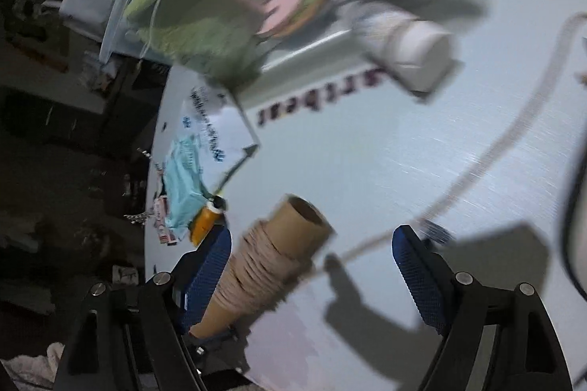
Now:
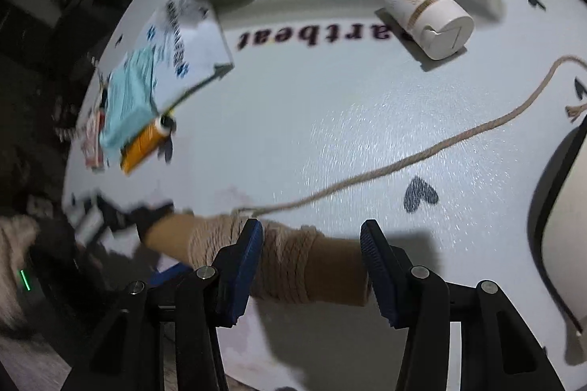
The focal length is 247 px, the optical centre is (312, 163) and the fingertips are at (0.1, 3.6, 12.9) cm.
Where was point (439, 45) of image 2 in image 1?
[422, 77]
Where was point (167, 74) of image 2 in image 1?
[208, 160]
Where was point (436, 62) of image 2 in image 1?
[429, 92]
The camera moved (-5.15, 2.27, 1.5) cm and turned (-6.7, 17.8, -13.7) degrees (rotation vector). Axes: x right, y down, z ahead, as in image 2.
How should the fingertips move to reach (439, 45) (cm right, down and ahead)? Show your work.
In image 1: (422, 77)
Lens distortion: too large to triangulate
Depth ≈ 14.8 cm
Right of the camera ≈ 9.3 cm
Down from the camera ≈ -8.7 cm
From the fingertips = (right, down, depth) - fingertips = (9.3, -8.7, 14.8) - (0.1, 3.6, 12.9) = (9.2, -12.3, 1.9) cm
Would the fingertips close on that exact spot? no
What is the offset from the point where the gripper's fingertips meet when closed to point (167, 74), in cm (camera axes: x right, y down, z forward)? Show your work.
In image 1: (208, 160)
Lens distortion: too large to triangulate
Depth ≈ 24.0 cm
Right of the camera ≈ -17.0 cm
Down from the camera ≈ -10.5 cm
From the fingertips = (right, down, depth) - fingertips = (-17.0, -10.5, 24.0) - (0.1, 3.6, 12.9) = (-17.1, -14.1, 11.1) cm
Would the fingertips close on that exact spot? no
